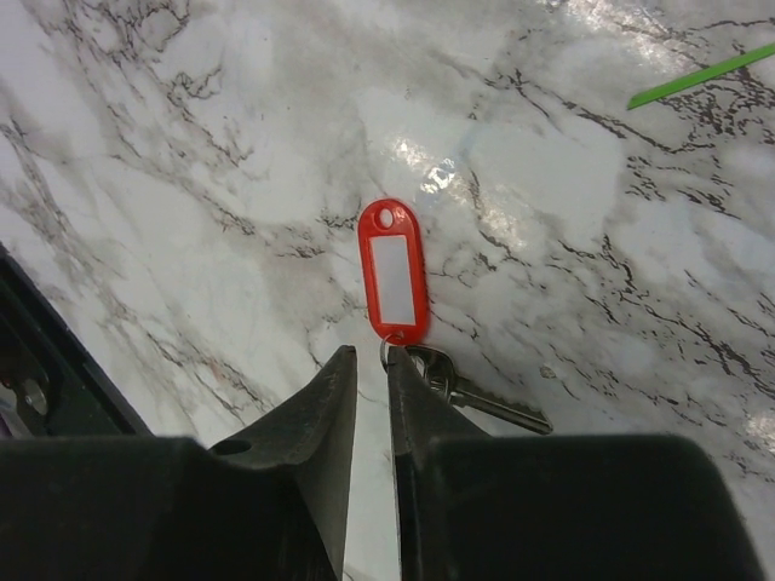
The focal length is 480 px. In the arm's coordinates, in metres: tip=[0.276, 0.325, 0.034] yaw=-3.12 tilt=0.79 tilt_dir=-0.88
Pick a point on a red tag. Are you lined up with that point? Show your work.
Red tag: at (389, 230)
Where the gripper would land if it went straight down: (399, 338)
Error right in the image ≈ -0.003 m
Error up in the image ≈ 0.037 m
Image right, in the arm's axes = (cos(yaw), sin(yaw)) = (cos(-3.12), sin(-3.12)) = (-1.000, -0.022)
Image up, in the arm's axes = (-sin(yaw), cos(yaw)) = (0.022, -1.000)
Move = error right * image right + error up * image up = -0.003 * (-1.000, -0.022) + 0.037 * (0.022, -1.000) = (0.004, -0.037) m
Goal = tip + move = (0.276, 0.325) + (0.004, -0.037) = (0.280, 0.288) m
Distance to move = sqrt(0.004^2 + (-0.037)^2) = 0.037 m
Lined up (within 0.02 m)? 0.037 >= 0.02, so no
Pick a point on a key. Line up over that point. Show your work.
Key: at (458, 390)
Where the gripper would land if it went straight down: (399, 338)
Error right in the image ≈ 0.021 m
Error up in the image ≈ -0.015 m
Image right, in the arm's axes = (cos(yaw), sin(yaw)) = (cos(-3.12), sin(-3.12)) = (-1.000, -0.022)
Image up, in the arm's axes = (-sin(yaw), cos(yaw)) = (0.022, -1.000)
Move = error right * image right + error up * image up = 0.021 * (-1.000, -0.022) + (-0.015) * (0.022, -1.000) = (-0.021, 0.015) m
Goal = tip + move = (0.276, 0.325) + (-0.021, 0.015) = (0.255, 0.340) m
Distance to move = sqrt((-0.021)^2 + 0.015^2) = 0.026 m
Already lined up (within 0.02 m)? 0.026 >= 0.02, so no
